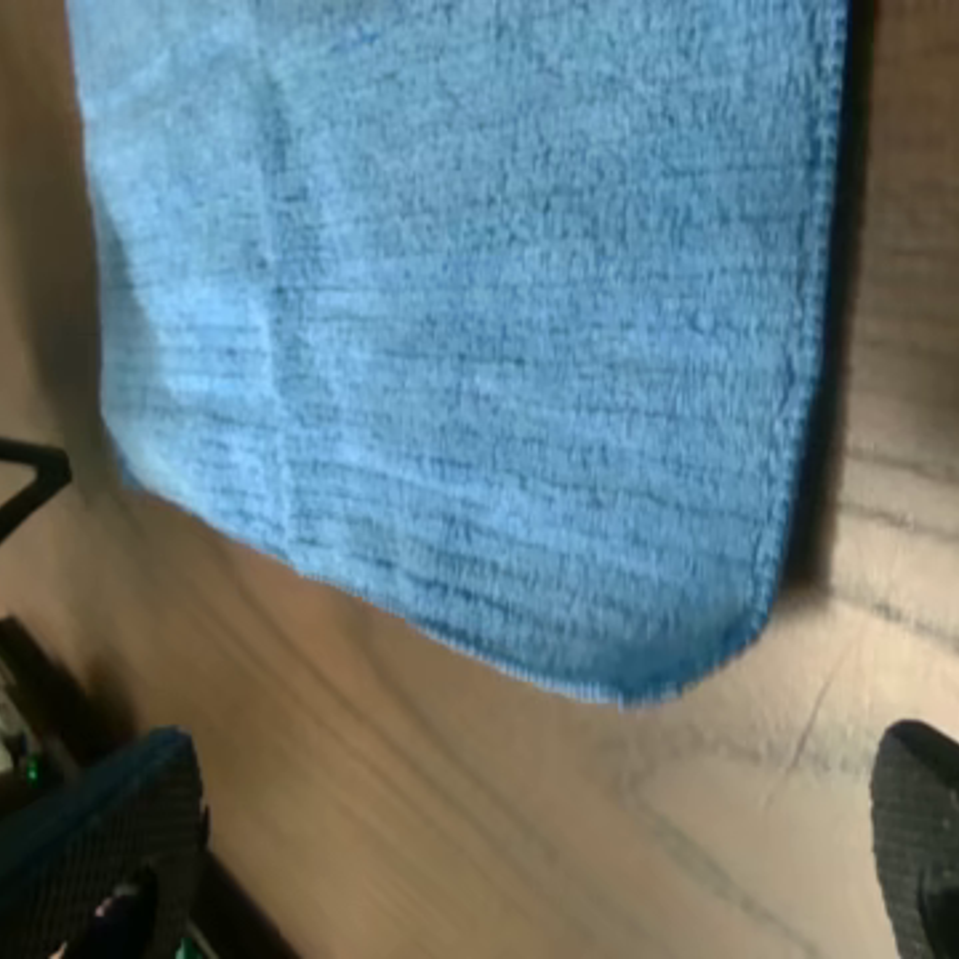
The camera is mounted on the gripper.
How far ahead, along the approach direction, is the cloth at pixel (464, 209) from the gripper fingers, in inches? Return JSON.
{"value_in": 4}
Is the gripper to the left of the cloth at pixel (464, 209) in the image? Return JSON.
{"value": false}
